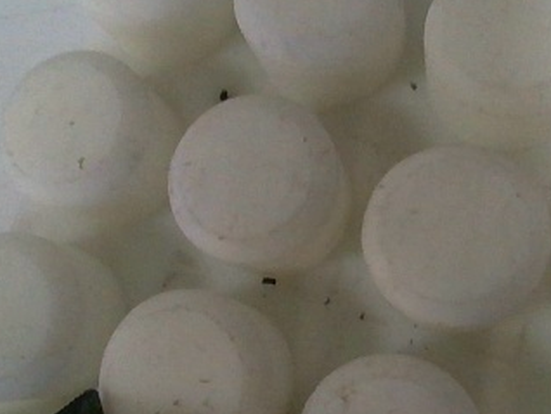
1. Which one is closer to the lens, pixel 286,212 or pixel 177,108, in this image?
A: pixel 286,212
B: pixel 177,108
A
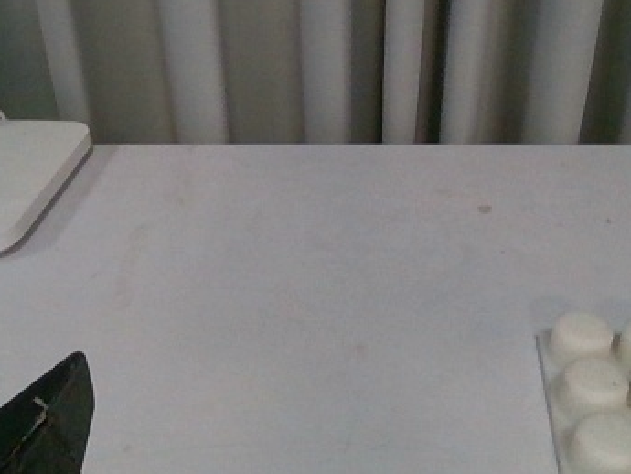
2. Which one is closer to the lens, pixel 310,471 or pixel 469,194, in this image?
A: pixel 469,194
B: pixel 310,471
B
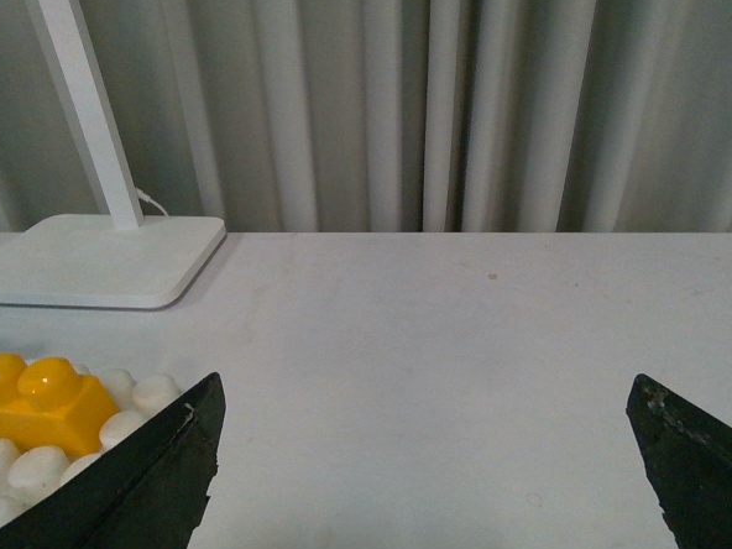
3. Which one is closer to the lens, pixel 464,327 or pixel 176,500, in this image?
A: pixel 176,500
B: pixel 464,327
A
